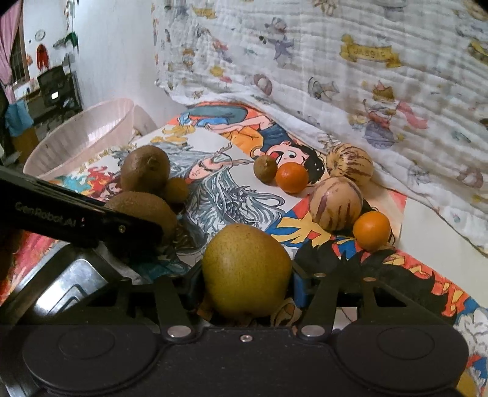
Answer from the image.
Check this for me: is the small kiwi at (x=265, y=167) narrower than 50 mm? Write 1 for yes and 0 for no. 1
For reaching the orange at (x=371, y=231), does the small kiwi go up or down in the picture? Down
With the orange at (x=371, y=231) as the goal, is the required motion of the small kiwi to the left or to the right in the image? Right
